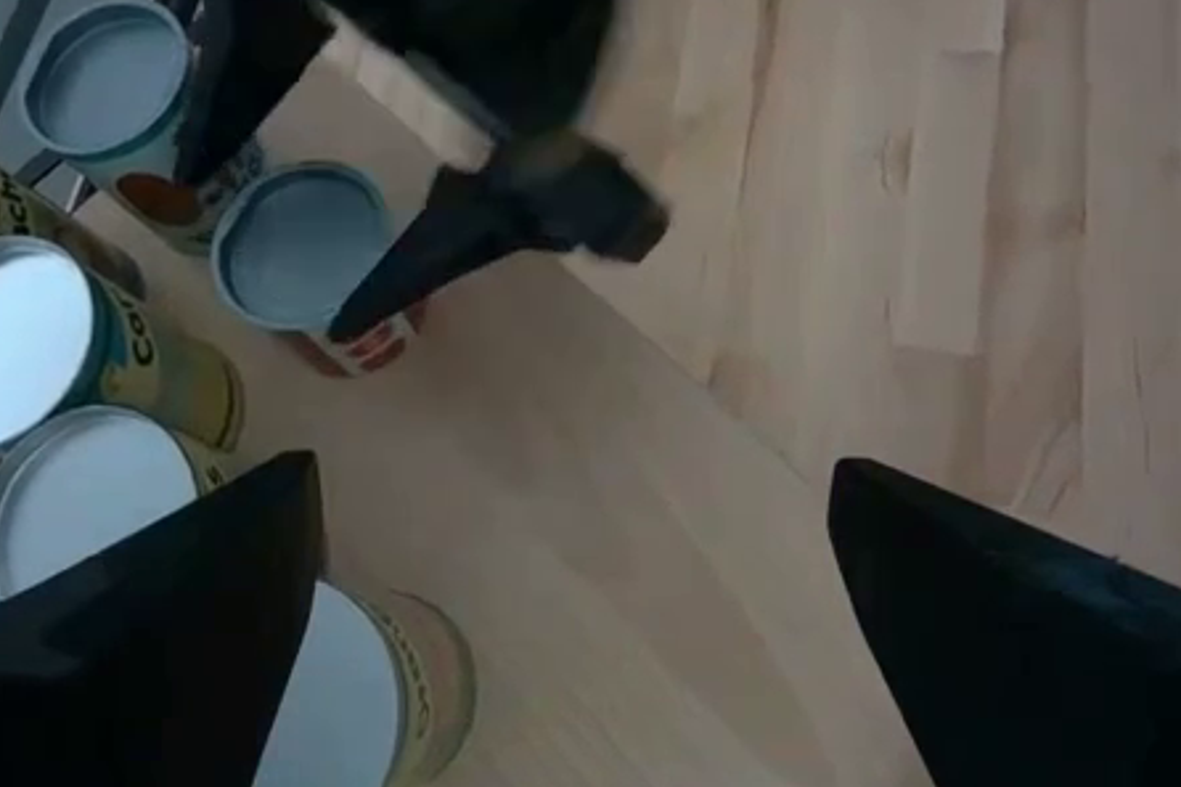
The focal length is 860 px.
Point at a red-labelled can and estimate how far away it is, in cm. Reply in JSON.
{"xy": [303, 239], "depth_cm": 29.5}
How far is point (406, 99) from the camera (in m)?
0.55
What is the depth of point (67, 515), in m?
0.23
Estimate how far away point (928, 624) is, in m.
0.09
